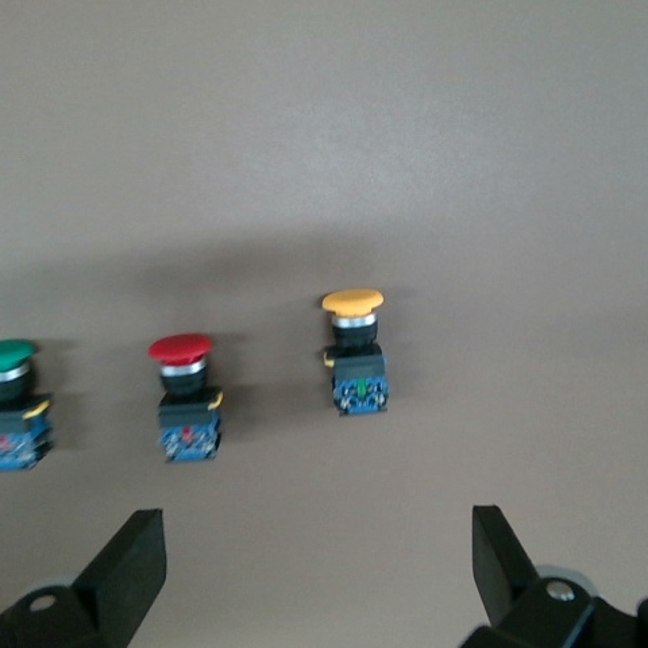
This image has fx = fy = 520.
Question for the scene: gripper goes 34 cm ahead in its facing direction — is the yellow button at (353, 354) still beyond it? no
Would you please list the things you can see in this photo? I can see three push buttons with green, red and yellow caps, a plain grey surface, and two black gripper jaws.
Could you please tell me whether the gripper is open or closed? The gripper is open, with its two jaws spread well apart.
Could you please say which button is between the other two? The button with the red cap is between the green-capped one on its left and the yellow-capped one on its right.
